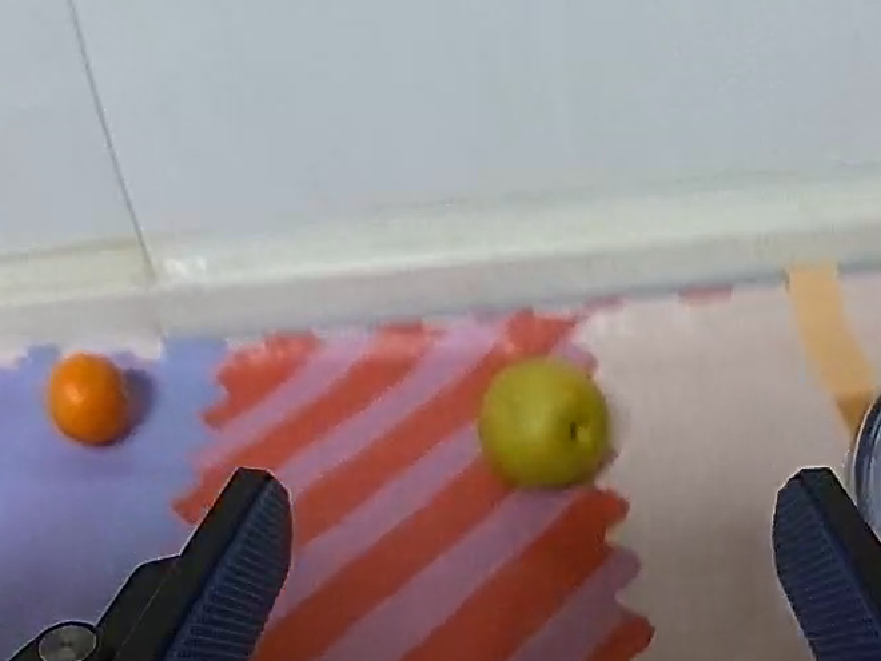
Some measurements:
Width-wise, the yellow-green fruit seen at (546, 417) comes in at 48 mm.
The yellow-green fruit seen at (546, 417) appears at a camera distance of 284 mm.
